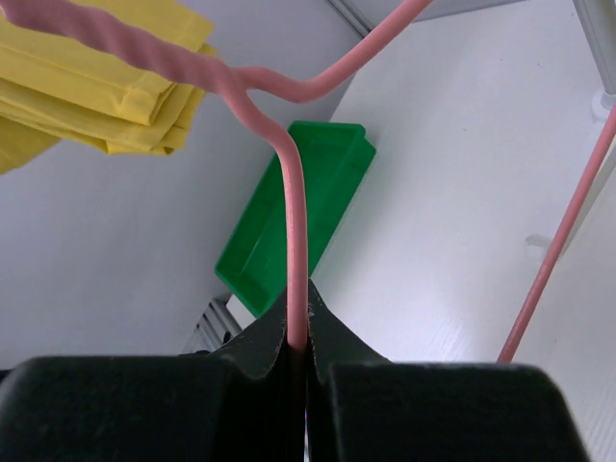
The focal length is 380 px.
Prompt: Is pixel [361, 247] less than 1 meter away from where the picture was taken? True or false?
Response: true

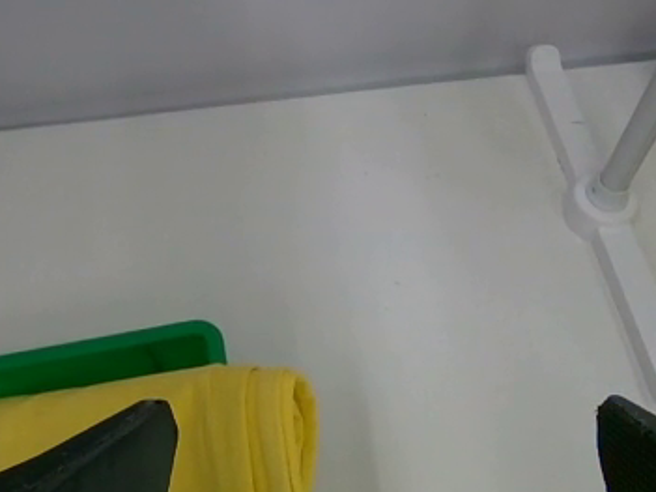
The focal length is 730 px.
Prompt: Is pixel [165, 360] less than 0.24 meters away from where the picture was taken? True or false?
Response: false

